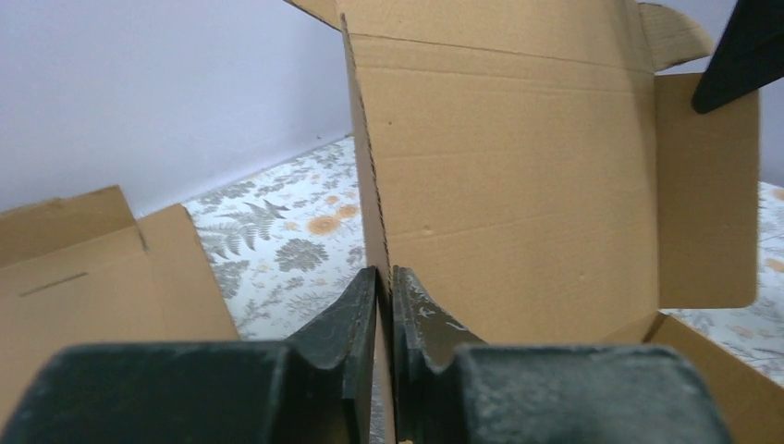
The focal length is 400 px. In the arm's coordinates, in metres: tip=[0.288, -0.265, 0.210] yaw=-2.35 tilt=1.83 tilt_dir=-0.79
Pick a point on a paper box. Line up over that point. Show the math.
Paper box: pixel (559, 193)
Where the gripper would land: below the image
Offset right in the image ≈ 0.100 m
Offset up in the image ≈ 0.093 m
Image right, in the arm's axes = (cos(yaw), sin(yaw)) = (cos(-2.35), sin(-2.35)) = (-0.703, -0.711)
Image up, in the arm's axes = (-sin(yaw), cos(yaw)) = (0.711, -0.703)
Move = offset right · image right + offset up · image up = 0.100 · (-0.703, -0.711) + 0.093 · (0.711, -0.703) = (-0.004, -0.136) m
New position = tip + move = (0.288, -0.265) + (-0.004, -0.136) = (0.284, -0.401) m
Length of the move = √((-0.004)² + (-0.136)²) = 0.136 m
Lined up to begin with (within 0.02 m)? 0.136 ≥ 0.02, so no
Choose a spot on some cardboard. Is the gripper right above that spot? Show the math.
Cardboard: pixel (107, 279)
Where the gripper would land: below the image
Offset right in the image ≈ -0.313 m
Offset up in the image ≈ 0.203 m
Image right, in the arm's axes = (cos(yaw), sin(yaw)) = (cos(-2.35), sin(-2.35)) = (-0.703, -0.711)
Image up, in the arm's axes = (-sin(yaw), cos(yaw)) = (0.711, -0.703)
Move = offset right · image right + offset up · image up = -0.313 · (-0.703, -0.711) + 0.203 · (0.711, -0.703) = (0.364, 0.080) m
New position = tip + move = (0.288, -0.265) + (0.364, 0.080) = (0.652, -0.185) m
Length of the move = √(0.364² + 0.080²) = 0.373 m
Lined up (within 0.02 m)? 0.373 ≥ 0.02, so no
